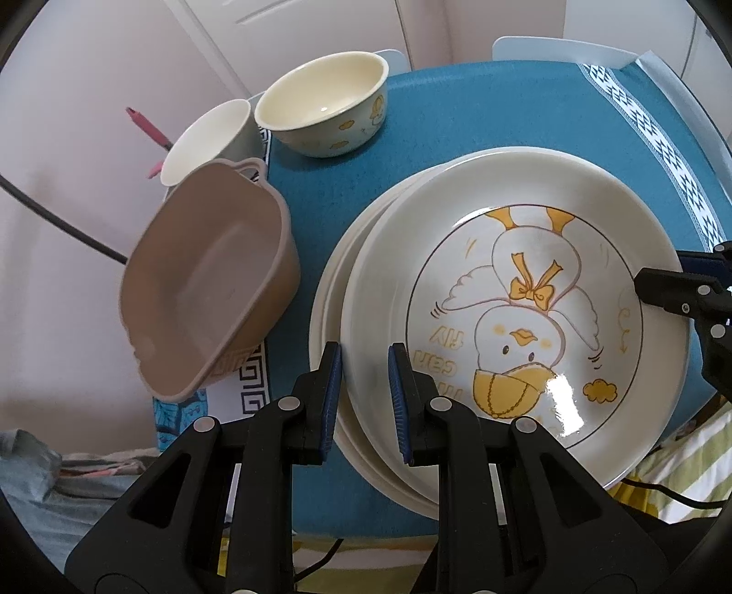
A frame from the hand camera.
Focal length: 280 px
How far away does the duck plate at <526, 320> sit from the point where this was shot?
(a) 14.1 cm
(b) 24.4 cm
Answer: a
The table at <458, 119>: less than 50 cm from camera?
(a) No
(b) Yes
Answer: b
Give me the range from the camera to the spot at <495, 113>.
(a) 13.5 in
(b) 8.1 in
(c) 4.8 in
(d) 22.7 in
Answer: b
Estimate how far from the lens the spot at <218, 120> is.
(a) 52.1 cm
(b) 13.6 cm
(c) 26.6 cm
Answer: c
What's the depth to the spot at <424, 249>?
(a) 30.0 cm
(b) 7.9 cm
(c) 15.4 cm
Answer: c
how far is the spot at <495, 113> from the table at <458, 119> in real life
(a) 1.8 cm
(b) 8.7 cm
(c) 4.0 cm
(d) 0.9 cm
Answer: c
